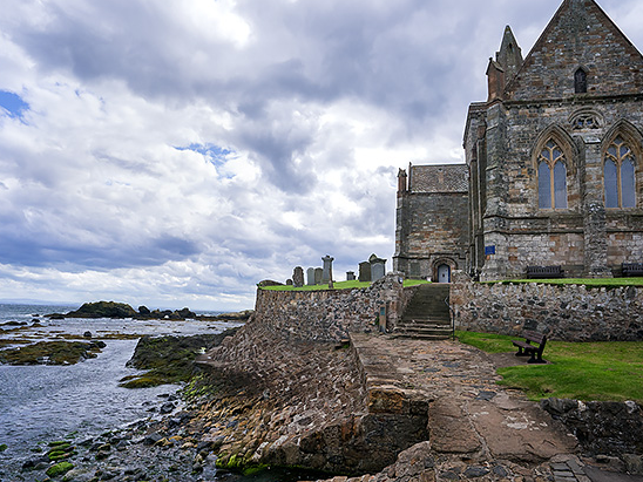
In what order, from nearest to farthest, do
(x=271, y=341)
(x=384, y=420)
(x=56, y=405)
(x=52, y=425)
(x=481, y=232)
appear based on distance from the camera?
(x=384, y=420)
(x=52, y=425)
(x=56, y=405)
(x=271, y=341)
(x=481, y=232)

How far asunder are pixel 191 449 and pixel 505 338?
10.3 m

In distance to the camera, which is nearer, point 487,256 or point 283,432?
point 283,432

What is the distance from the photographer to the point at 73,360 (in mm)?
27934

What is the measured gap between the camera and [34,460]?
34.7 feet

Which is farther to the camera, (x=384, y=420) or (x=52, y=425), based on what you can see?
(x=52, y=425)

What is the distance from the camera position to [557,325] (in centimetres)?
1336

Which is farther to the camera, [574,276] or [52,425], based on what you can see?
[574,276]

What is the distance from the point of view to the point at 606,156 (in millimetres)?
21666

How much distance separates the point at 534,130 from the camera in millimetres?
21888

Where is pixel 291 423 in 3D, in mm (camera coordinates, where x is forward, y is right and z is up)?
(10286, -771, -4667)

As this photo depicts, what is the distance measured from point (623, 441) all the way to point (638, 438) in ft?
0.69

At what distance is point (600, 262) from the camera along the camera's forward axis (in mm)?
20437

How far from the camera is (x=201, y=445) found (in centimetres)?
1109

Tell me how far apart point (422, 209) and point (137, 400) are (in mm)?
25113

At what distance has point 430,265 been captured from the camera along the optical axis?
32.4 m

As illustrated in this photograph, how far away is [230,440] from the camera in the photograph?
11129mm

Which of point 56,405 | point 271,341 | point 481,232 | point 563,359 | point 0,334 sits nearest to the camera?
point 563,359

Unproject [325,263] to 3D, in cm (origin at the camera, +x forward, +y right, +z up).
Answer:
(2320, 21, -129)

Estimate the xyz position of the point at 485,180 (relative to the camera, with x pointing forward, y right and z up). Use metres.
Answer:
(24.21, 9.59, 3.56)

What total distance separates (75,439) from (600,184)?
2521 cm

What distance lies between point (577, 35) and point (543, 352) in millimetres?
19505

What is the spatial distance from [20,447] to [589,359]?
15820 millimetres
